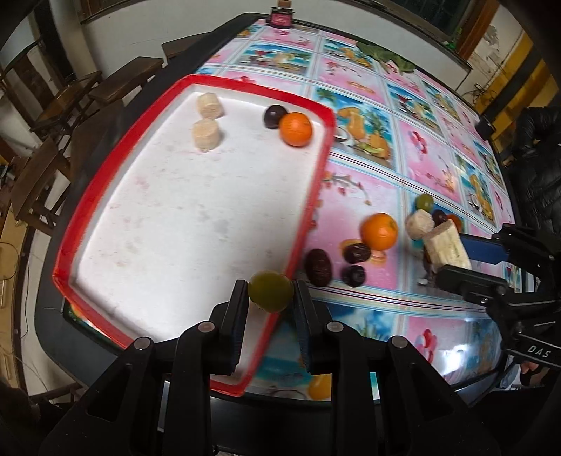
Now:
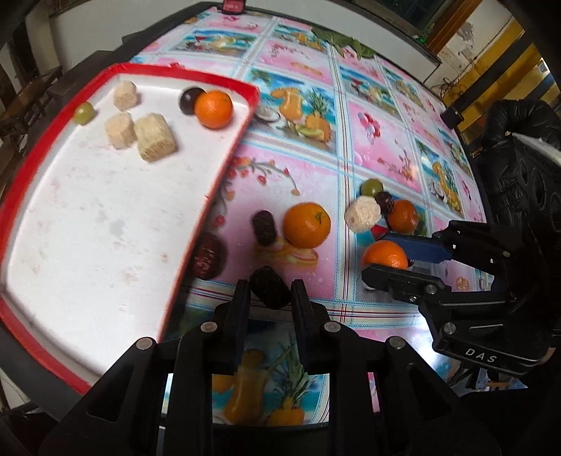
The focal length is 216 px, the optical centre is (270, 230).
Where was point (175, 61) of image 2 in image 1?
[244, 75]
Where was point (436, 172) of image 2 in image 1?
[472, 184]
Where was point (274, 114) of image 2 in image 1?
[344, 133]
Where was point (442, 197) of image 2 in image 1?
[478, 207]
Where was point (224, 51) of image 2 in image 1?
[287, 68]
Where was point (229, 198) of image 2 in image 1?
[318, 205]
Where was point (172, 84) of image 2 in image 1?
[250, 99]
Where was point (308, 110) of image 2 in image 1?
[369, 129]
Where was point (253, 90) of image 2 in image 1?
[328, 112]
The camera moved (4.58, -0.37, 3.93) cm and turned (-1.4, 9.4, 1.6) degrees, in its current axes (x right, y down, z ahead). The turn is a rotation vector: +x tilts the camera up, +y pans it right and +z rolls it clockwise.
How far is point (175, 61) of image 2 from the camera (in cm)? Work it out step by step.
Match in image 1: (244, 75)
Lens distortion: too large to triangulate
Depth by eye ≈ 21.8 cm
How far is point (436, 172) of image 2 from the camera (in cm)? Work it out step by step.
Match in image 1: (472, 184)
Lens distortion: too large to triangulate
Depth by eye ≈ 28.5 cm
